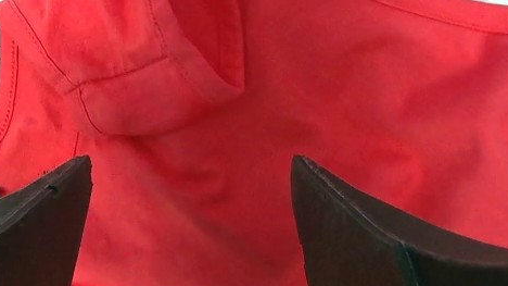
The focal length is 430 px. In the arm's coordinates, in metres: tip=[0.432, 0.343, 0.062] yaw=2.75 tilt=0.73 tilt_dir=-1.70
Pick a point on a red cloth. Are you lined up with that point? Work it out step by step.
Red cloth: pixel (194, 52)
Where the gripper would land if lowered straight down: (205, 145)
Gap right in the picture ≈ 0.000 m
Gap up in the picture ≈ 0.038 m
Picture right, in the arm's axes = (cos(yaw), sin(yaw)) = (cos(2.75), sin(2.75)) = (-0.924, 0.382)
Picture up, in the arm's axes = (-sin(yaw), cos(yaw)) = (-0.382, -0.924)
Move = gap right × picture right + gap up × picture up = 0.000 × (-0.924, 0.382) + 0.038 × (-0.382, -0.924) = (-0.015, -0.035) m
New position = tip + move = (0.432, 0.343) + (-0.015, -0.035) = (0.417, 0.308) m
Length of the move = √((-0.015)² + (-0.035)²) = 0.038 m
Lined up (within 0.02 m)? 0.038 ≥ 0.02, so no
